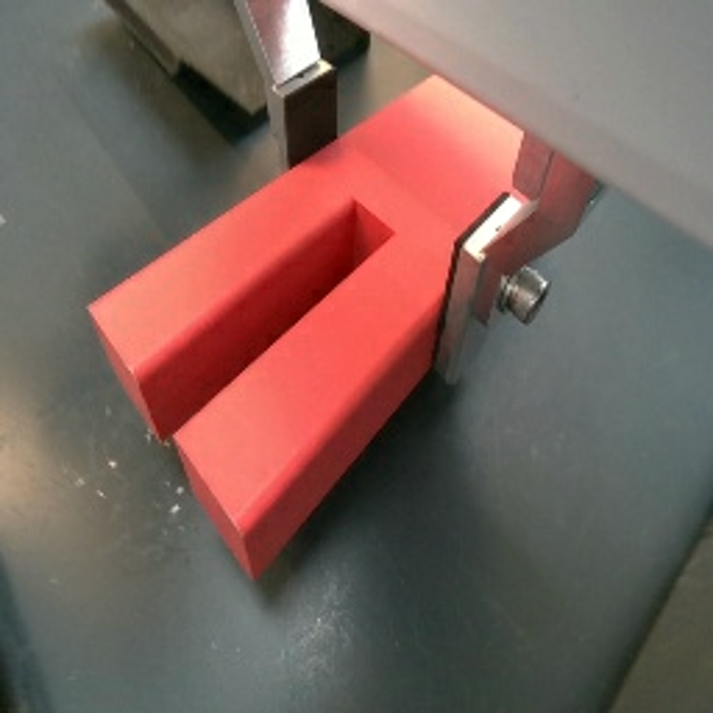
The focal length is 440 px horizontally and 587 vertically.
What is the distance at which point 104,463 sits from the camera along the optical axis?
0.139 m

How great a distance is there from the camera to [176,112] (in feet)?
0.698

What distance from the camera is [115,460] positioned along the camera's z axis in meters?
0.139

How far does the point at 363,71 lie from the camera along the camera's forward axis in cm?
22.5

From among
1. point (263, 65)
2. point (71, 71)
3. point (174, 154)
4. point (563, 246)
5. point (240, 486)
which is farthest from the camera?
point (71, 71)

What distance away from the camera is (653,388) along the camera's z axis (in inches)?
5.82

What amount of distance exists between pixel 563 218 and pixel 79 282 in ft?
0.558

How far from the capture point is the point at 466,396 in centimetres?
14.7

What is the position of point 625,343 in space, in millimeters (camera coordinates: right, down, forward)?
(99, -4, 155)

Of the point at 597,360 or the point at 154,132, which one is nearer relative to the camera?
the point at 597,360

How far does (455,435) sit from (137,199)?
0.499 feet

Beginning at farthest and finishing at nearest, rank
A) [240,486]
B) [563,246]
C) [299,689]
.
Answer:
[563,246]
[299,689]
[240,486]

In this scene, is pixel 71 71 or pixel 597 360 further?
pixel 71 71

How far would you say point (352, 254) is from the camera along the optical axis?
154mm

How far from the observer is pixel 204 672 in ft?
0.377

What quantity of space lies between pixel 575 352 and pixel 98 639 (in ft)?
0.540

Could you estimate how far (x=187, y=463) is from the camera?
0.324 ft

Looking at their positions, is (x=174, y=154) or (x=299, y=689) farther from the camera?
(x=174, y=154)

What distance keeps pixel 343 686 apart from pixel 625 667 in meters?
0.075

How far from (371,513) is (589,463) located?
70mm

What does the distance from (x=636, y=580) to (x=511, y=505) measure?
37 millimetres

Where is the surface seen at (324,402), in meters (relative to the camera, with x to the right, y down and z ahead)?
(-0.006, 0.008, 0.104)

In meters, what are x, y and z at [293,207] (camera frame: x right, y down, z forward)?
(-0.017, -0.036, 0.137)
